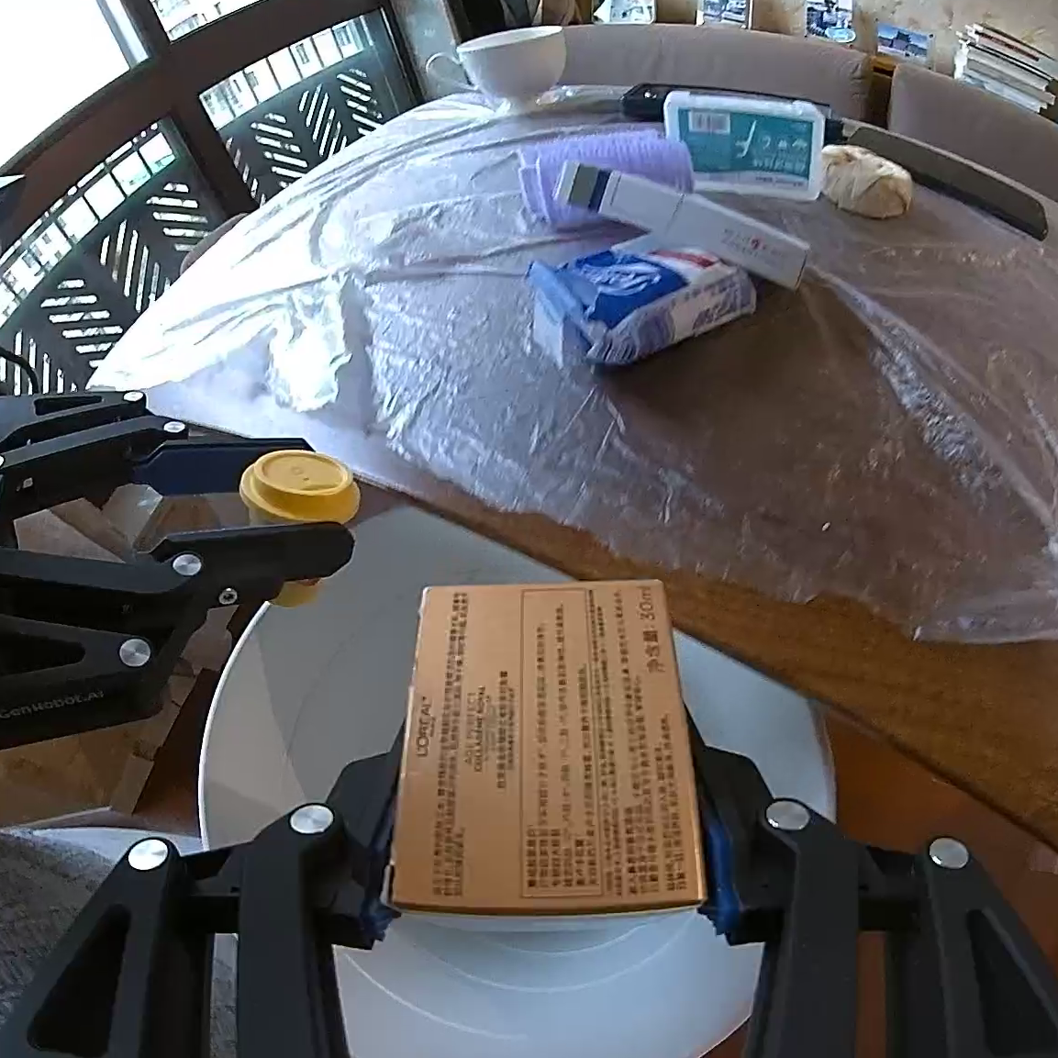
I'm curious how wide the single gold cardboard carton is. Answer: 46 millimetres
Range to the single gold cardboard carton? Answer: 87 millimetres
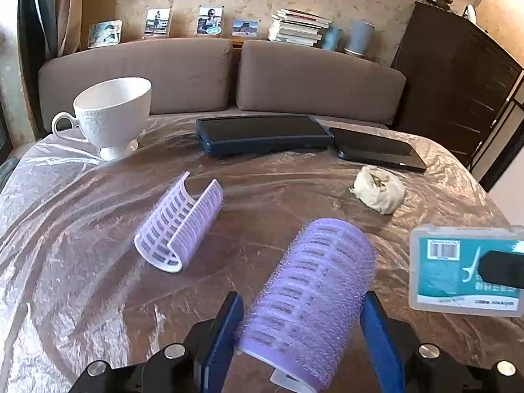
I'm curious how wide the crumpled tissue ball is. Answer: 53 millimetres
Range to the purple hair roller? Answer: 90 millimetres
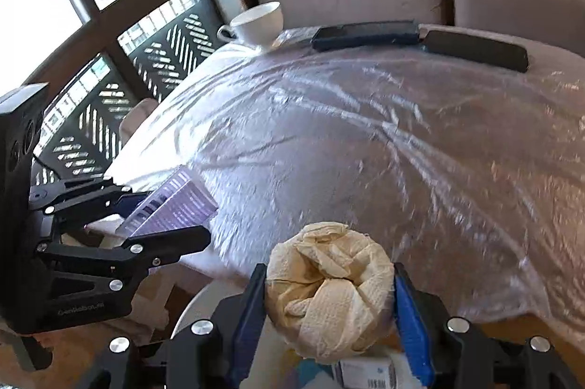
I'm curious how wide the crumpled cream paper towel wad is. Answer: 46 millimetres
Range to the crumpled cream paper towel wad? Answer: 97 millimetres
